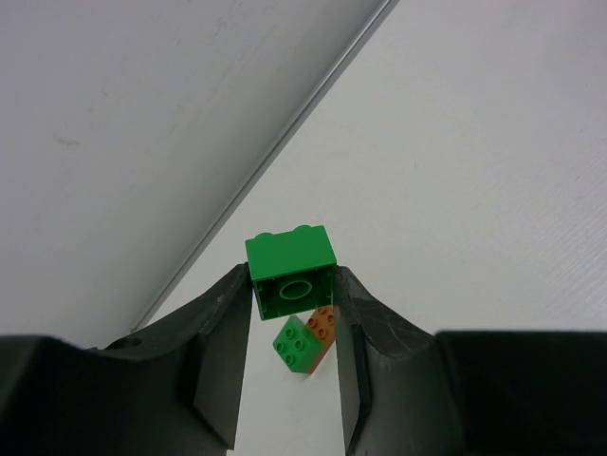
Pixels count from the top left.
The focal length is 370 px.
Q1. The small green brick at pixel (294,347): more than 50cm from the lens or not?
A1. no

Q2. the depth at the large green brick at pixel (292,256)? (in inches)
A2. approx. 5.3in

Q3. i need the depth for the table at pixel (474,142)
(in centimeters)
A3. approx. 31.4cm

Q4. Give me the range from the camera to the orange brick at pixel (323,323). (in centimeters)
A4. approx. 34.4cm

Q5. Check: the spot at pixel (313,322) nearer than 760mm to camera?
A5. yes

